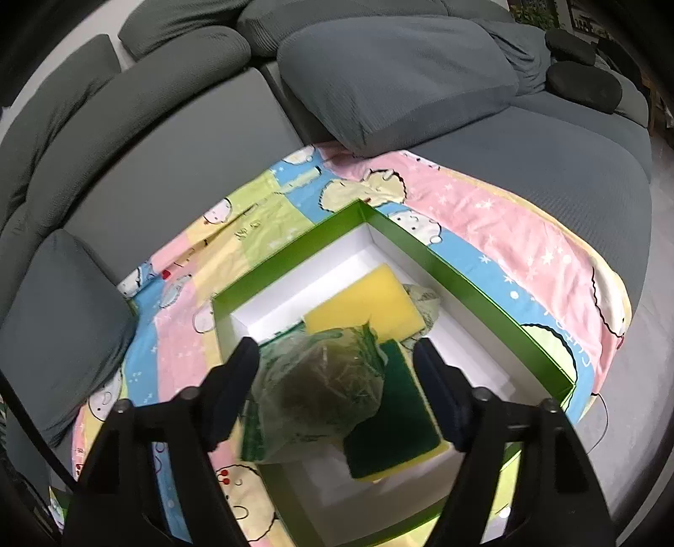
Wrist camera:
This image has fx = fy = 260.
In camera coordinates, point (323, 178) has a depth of 0.507 metres.
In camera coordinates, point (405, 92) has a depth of 0.402 metres.
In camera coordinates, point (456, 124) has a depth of 0.480 metres.
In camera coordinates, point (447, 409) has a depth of 0.073 metres.
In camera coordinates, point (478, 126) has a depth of 0.482 metres.
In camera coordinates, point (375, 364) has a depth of 0.129 metres.
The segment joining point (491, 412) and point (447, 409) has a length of 0.016 metres.
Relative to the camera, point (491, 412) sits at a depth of 0.062 metres.
